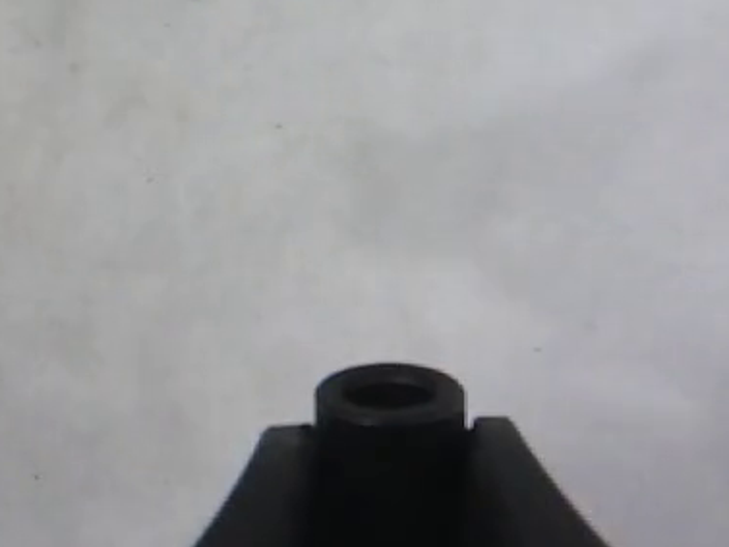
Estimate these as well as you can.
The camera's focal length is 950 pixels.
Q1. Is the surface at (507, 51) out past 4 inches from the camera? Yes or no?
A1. Yes

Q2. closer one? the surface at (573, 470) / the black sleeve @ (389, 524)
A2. The black sleeve @ (389, 524)

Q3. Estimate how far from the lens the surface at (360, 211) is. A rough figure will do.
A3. 19 centimetres

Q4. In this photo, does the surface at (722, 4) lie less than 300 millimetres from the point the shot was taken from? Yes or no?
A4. Yes

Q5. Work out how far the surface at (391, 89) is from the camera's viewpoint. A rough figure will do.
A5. 18 centimetres

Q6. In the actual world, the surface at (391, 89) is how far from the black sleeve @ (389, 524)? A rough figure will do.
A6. 10 centimetres

